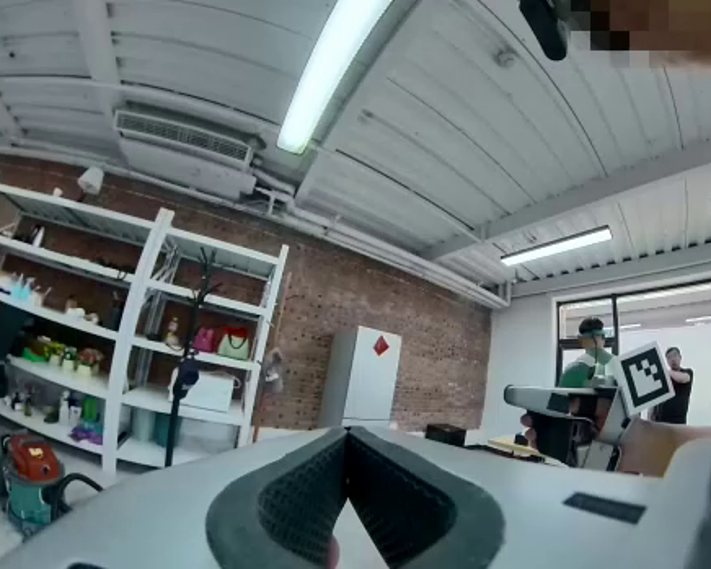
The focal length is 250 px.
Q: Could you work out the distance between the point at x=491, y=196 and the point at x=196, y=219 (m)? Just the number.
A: 3.04
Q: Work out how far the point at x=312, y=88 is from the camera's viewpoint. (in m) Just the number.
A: 1.17
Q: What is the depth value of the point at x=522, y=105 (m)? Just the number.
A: 1.31
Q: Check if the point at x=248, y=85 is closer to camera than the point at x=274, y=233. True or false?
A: True
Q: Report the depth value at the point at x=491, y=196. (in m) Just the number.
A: 2.25
